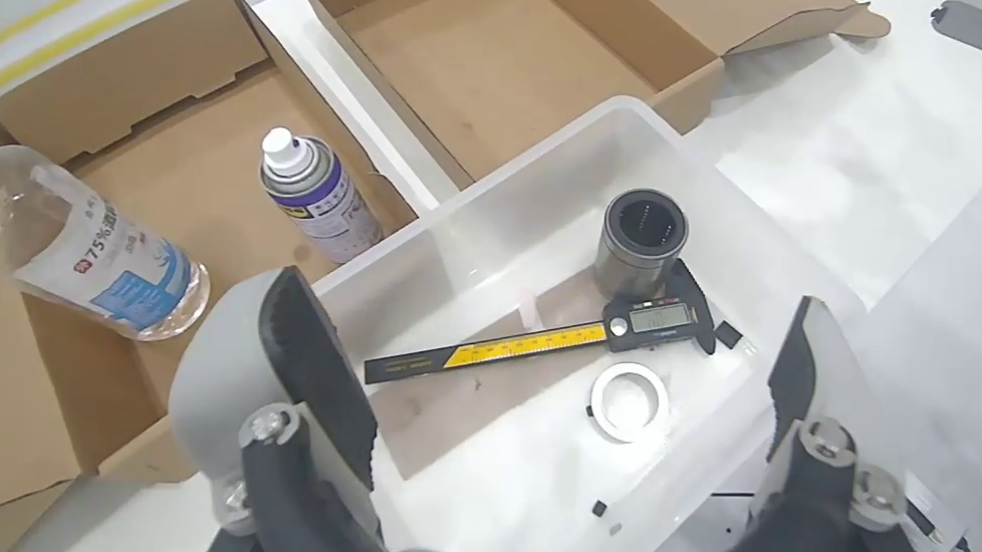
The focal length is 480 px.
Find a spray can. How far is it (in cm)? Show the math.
Position in the image: (302, 174)
Endpoints: (288, 214), (344, 169)
Apparent size = sqrt((344 - 288)^2 + (214 - 169)^2) = 72 px
Actual size: about 4.3 cm
Depth = focal length * actual size / apparent size = 480 * 4.3 / 72 = 28.7 cm
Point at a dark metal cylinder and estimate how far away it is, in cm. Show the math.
Position in the image: (646, 229)
Endpoints: (631, 297), (653, 189)
Apparent size = sqrt((653 - 631)^2 + (297 - 189)^2) = 110 px
Actual size: about 7.1 cm
Depth = focal length * actual size / apparent size = 480 * 7.1 / 110 = 31.0 cm
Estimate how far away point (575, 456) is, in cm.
30.0
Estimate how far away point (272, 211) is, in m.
0.369
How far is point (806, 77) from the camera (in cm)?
44.5
